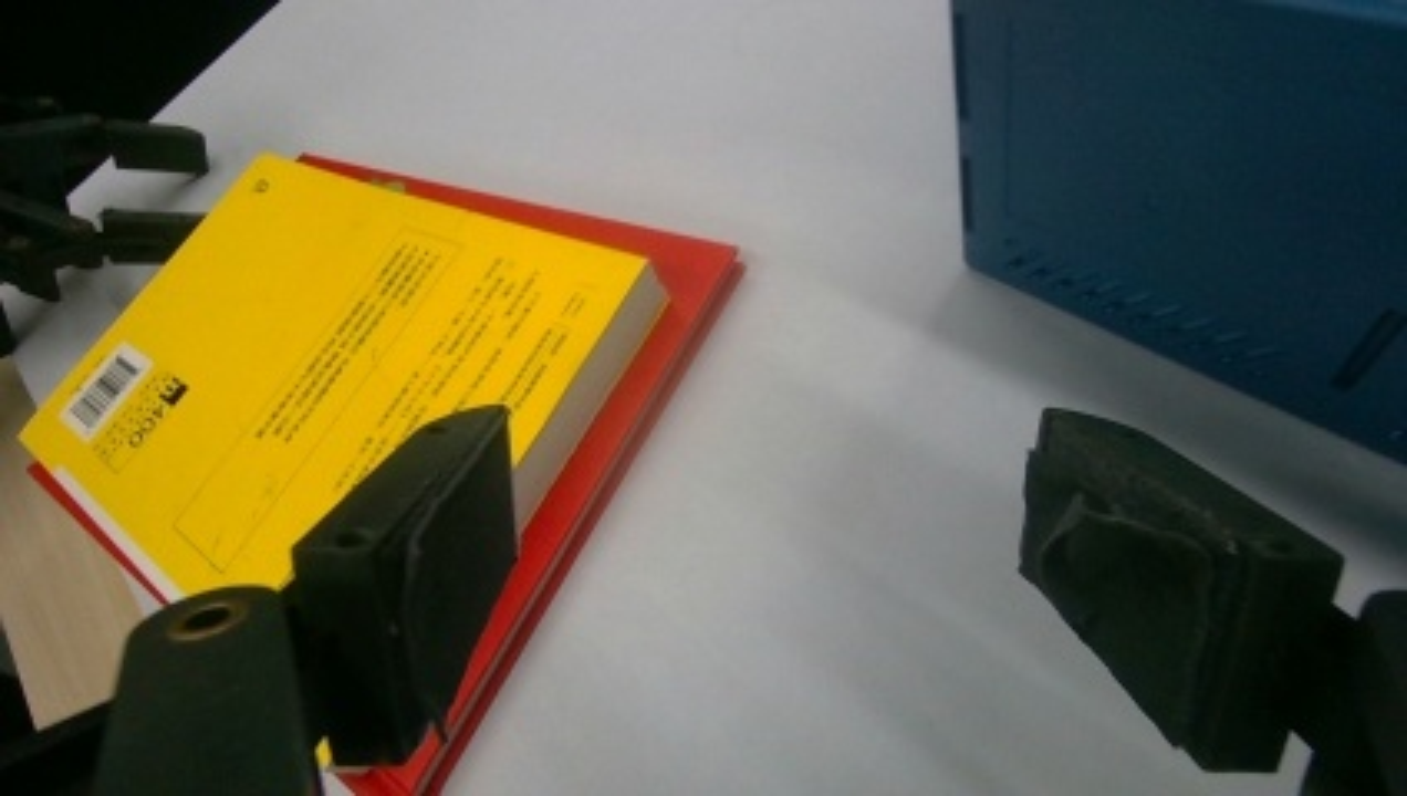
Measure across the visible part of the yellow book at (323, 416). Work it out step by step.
Real size ≈ 14.4 cm
Edges: (167, 597), (494, 221)
Apparent size = √((494 - 167)² + (597 - 221)²) = 498 px
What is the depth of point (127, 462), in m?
0.240
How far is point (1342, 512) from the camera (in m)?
0.141
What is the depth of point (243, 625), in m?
0.061
